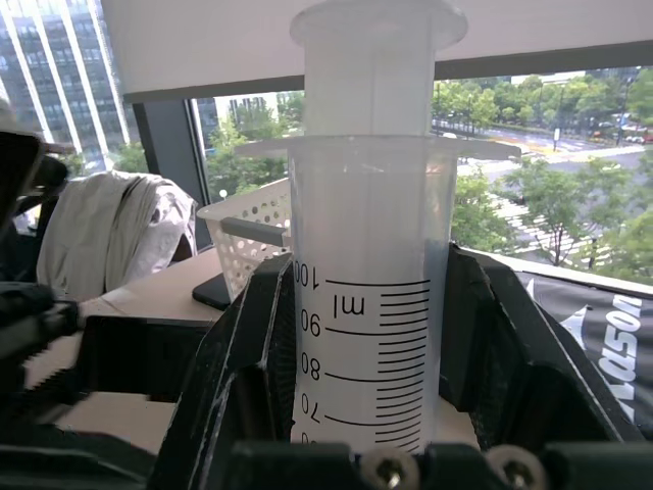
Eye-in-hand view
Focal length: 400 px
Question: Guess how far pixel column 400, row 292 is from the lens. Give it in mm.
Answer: 80

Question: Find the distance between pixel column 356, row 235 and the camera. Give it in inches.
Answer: 3.0

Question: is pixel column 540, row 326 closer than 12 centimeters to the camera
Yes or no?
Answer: Yes

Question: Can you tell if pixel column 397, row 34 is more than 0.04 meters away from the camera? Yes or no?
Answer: Yes

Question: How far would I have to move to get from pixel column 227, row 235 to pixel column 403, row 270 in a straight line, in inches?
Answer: 12.0

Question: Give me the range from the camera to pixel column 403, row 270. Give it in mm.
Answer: 79

